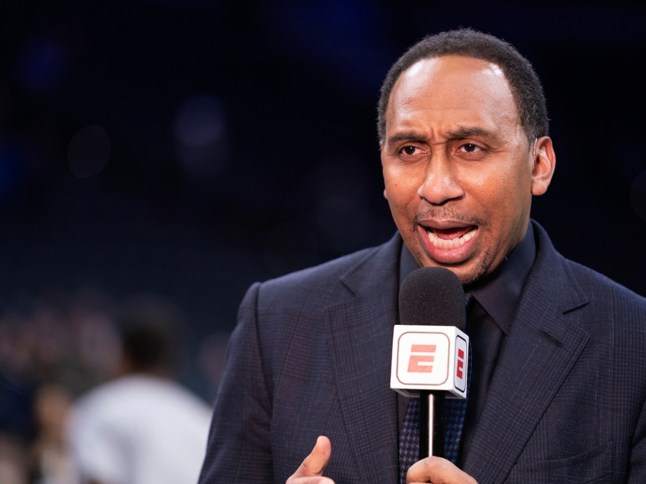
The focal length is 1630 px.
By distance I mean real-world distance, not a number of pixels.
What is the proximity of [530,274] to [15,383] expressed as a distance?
10.9 meters

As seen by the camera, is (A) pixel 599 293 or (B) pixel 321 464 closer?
(B) pixel 321 464

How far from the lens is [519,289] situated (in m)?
3.83

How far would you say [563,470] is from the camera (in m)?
3.31

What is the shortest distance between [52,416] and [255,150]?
496 inches

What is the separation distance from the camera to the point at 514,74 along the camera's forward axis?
12.4 feet

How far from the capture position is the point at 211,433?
3.93 metres

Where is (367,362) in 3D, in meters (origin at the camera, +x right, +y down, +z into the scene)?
(0.10, 0.27, 3.73)

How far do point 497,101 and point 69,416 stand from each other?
25.9 ft

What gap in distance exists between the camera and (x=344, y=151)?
21.3 metres

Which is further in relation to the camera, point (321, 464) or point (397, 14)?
point (397, 14)

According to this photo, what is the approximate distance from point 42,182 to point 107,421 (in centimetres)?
1768

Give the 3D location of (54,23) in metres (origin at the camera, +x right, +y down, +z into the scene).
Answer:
(-3.28, -2.67, 19.92)

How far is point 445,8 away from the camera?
45.3 feet

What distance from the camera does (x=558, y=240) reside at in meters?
13.7

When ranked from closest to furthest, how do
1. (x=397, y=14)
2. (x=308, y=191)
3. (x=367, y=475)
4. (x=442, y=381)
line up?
(x=442, y=381) < (x=367, y=475) < (x=397, y=14) < (x=308, y=191)

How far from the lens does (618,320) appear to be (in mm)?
3664

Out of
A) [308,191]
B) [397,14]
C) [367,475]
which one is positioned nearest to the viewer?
[367,475]

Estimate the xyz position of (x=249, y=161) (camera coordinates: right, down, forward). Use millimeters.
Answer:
(-1071, -1185, 23943)

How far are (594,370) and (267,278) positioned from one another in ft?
74.3

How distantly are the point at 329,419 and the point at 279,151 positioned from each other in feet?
63.6

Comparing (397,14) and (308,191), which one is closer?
(397,14)

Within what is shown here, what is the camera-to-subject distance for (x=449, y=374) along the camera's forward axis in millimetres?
2727
